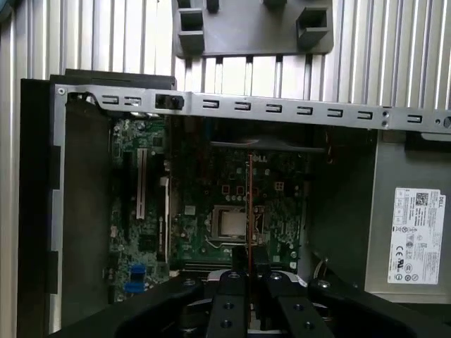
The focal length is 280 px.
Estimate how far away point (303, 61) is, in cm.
36.2
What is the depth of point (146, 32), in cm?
35.0
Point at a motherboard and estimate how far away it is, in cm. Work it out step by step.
Pixel: (184, 189)
Edge pixels: (112, 208), (302, 215)
Apparent size = sqrt((302 - 112)^2 + (215 - 208)^2) = 190 px
True size: about 24.5 cm
Depth = focal length * true size / apparent size = 280 * 24.5 / 190 = 36.1 cm
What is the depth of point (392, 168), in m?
0.217
